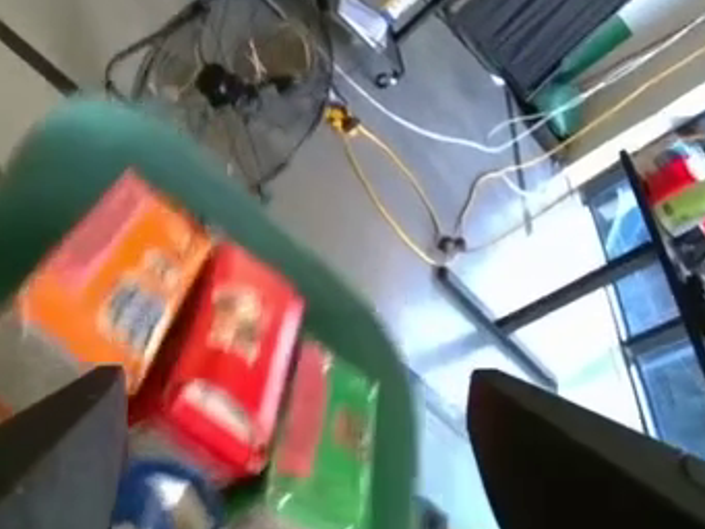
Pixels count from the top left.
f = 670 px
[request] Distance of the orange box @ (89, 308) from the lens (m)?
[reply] The orange box @ (89, 308) has a depth from the camera of 0.17m.
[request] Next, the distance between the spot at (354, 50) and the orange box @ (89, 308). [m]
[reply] The orange box @ (89, 308) lies at a distance from the spot at (354, 50) of about 3.15m.
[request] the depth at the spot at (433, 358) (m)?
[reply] The distance from the camera to the spot at (433, 358) is 2.36m.
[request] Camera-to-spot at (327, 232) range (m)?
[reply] From where the picture was taken, the spot at (327, 232) is about 2.25m away.
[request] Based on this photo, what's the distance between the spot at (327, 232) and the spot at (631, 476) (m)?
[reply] The straight-line distance between the spot at (327, 232) and the spot at (631, 476) is 2.19m.
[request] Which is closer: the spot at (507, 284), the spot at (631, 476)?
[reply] The nearer to the camera, of the spot at (507, 284) and the spot at (631, 476), is the spot at (631, 476).
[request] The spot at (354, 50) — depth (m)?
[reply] Measured from the camera, the spot at (354, 50) is 3.16m away.
